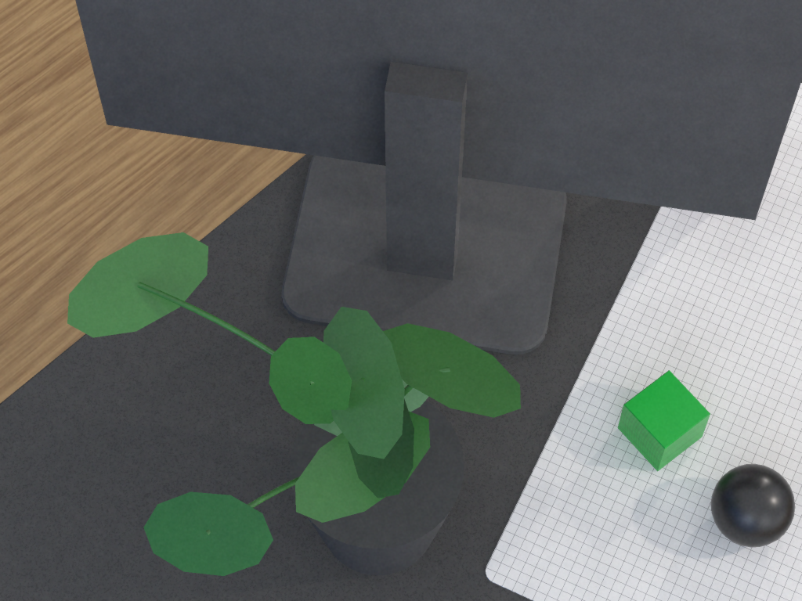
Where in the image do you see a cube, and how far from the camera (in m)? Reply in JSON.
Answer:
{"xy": [663, 420], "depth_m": 1.502}

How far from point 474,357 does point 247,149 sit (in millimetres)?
1186

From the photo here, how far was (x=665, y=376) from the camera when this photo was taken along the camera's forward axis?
4.984ft

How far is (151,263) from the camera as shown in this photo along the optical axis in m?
1.316

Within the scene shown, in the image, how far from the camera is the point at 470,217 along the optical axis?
1.628 m

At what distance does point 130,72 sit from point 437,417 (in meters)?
0.343

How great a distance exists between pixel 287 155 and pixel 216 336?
2.835ft

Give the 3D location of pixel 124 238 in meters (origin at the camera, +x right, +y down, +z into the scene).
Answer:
(-0.336, -0.076, 2.373)

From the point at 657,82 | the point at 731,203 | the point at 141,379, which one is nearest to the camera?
the point at 657,82

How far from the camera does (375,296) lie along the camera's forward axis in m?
1.594

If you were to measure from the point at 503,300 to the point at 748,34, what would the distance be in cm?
38.7

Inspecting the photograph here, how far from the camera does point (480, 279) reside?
1.601 metres

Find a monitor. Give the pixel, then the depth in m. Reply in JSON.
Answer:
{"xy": [455, 116], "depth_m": 1.377}

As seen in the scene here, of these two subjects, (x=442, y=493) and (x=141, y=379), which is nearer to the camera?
(x=442, y=493)

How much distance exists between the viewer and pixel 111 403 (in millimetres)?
1562

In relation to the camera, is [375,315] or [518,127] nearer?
[518,127]

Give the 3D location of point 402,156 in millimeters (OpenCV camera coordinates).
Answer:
(1, -106, 1439)

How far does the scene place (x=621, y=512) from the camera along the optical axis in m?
1.519

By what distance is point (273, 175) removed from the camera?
7.917 ft
